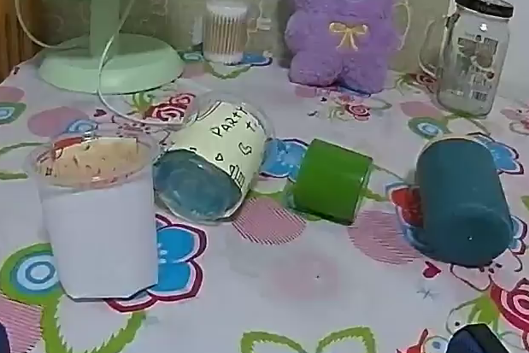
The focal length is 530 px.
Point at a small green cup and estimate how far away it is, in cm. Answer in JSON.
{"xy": [332, 181], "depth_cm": 36.0}
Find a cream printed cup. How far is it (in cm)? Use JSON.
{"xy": [214, 158], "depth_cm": 33.5}
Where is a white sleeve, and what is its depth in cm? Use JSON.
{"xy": [99, 213], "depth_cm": 26.6}
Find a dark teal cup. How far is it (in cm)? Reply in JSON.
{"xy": [462, 202], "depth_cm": 32.2}
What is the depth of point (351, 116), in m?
0.55
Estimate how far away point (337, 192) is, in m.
0.36
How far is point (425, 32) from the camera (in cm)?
67.9
